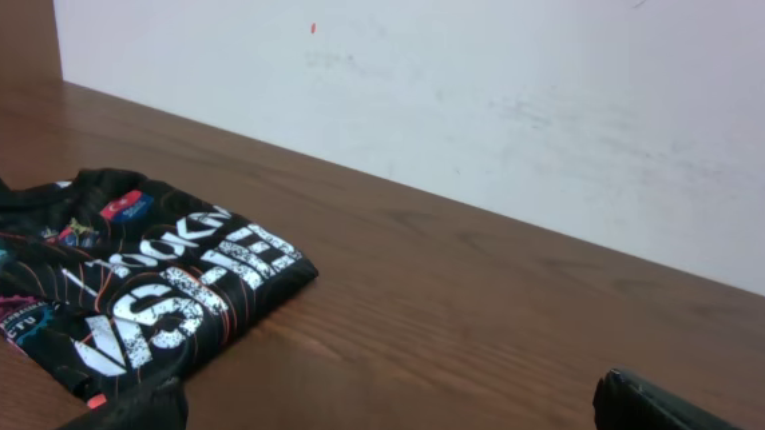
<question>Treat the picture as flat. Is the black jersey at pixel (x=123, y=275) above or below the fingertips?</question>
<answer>In the picture, the black jersey at pixel (x=123, y=275) is above the fingertips.</answer>
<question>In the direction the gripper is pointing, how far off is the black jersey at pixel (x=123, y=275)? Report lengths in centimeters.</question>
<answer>17 centimeters more.</answer>
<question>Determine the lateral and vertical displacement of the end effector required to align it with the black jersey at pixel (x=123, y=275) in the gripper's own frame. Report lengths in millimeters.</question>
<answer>Go 175 millimeters to the left and 72 millimeters down.</answer>
